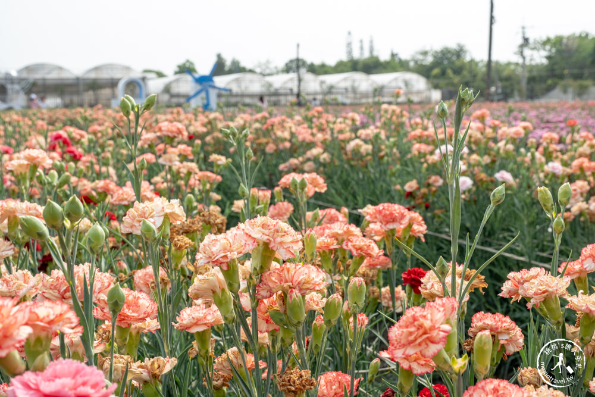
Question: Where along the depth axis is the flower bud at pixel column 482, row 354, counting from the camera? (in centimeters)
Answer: 61

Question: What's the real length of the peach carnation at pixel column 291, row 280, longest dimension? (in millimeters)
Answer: 61

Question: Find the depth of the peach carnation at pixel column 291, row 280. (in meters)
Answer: 0.62

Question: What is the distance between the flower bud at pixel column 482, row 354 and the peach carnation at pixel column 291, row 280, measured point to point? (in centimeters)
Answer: 18

